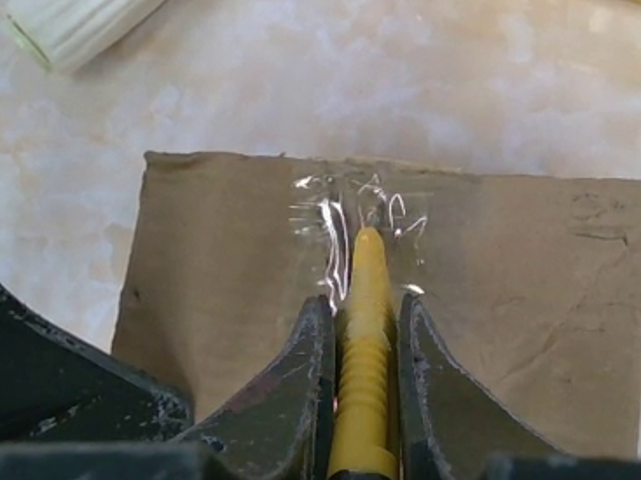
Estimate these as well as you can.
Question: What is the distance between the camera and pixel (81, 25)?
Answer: Approx. 0.330m.

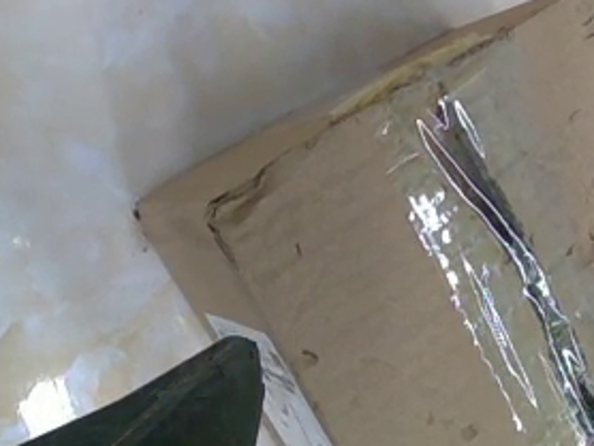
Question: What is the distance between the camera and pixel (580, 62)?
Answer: Approx. 0.268m.

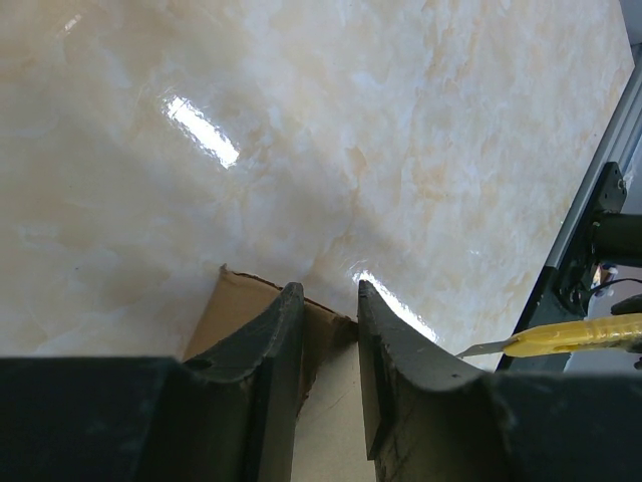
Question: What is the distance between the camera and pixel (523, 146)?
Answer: Approx. 0.384m.

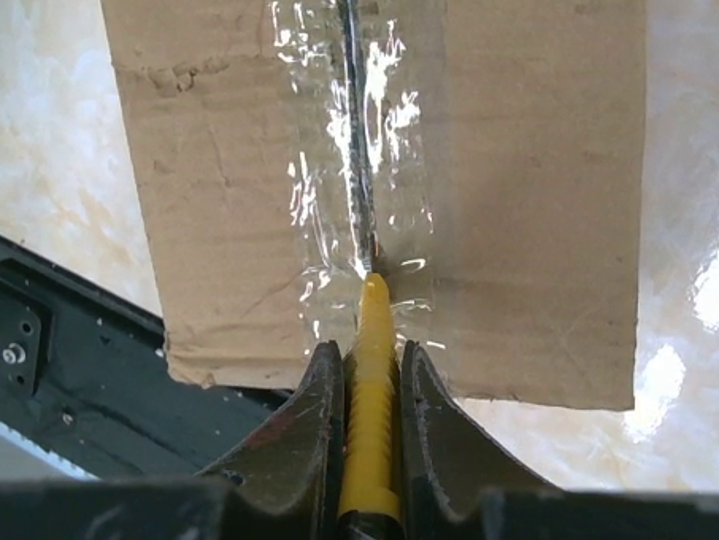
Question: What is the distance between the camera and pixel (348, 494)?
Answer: Approx. 0.094m.

